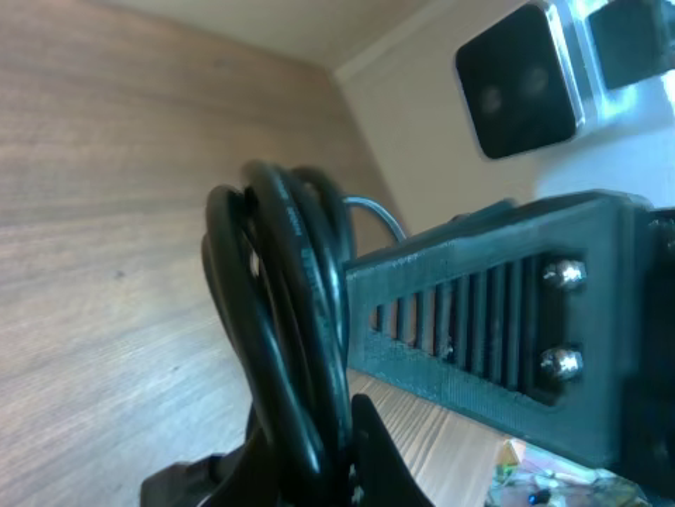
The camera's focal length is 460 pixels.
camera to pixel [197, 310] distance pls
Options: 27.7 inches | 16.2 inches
16.2 inches
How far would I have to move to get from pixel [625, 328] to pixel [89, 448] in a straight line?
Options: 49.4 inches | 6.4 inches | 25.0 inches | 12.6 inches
12.6 inches
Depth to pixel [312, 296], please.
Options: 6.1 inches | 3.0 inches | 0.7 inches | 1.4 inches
3.0 inches
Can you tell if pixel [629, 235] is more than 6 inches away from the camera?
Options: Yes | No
No
